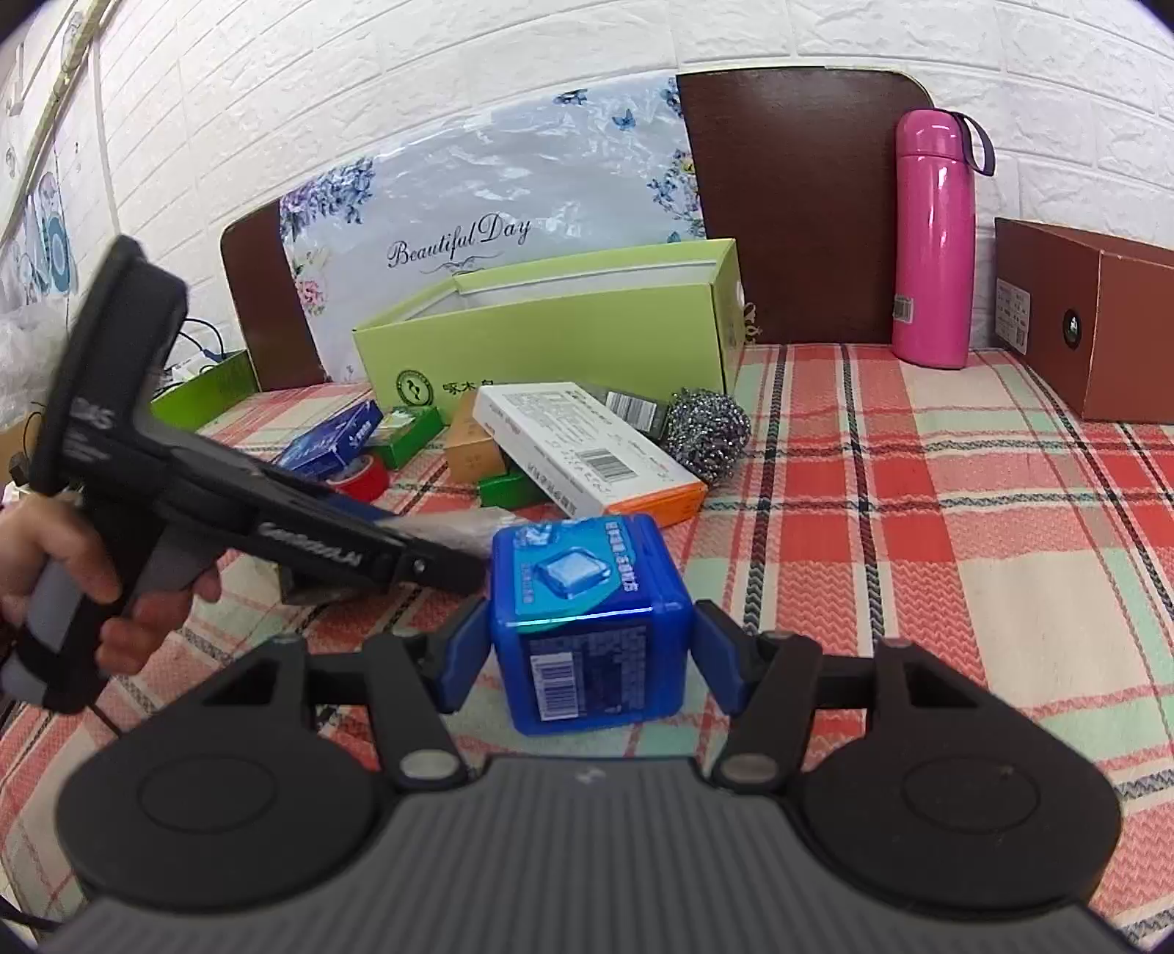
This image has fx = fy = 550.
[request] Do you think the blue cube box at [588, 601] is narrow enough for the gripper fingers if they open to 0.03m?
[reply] Nope.
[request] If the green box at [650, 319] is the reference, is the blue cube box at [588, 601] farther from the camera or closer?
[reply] closer
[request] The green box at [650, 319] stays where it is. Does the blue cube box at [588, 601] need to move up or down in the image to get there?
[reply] up
